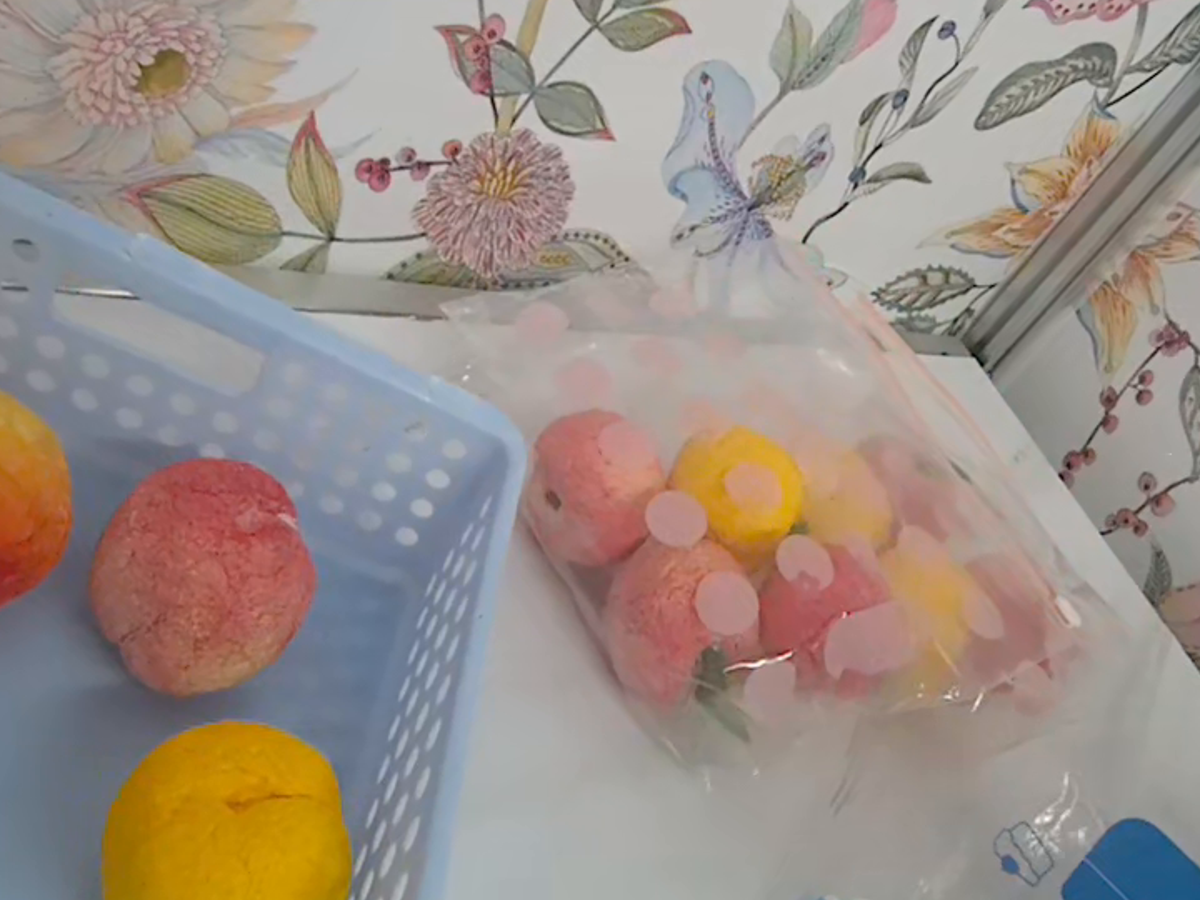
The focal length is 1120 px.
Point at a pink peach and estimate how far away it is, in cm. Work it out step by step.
Location: (595, 477)
Edge pixels: (581, 567), (608, 413)
Size in pixels = √((608 - 581)² + (567 - 413)²) = 156 px
Physical size ≈ 6.1 cm
Distance from the camera = focal length × physical size / size in pixels = 1120 × 6.1 / 156 = 43.8 cm
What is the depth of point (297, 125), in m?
0.51
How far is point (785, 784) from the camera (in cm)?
47.2
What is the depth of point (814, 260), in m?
0.78
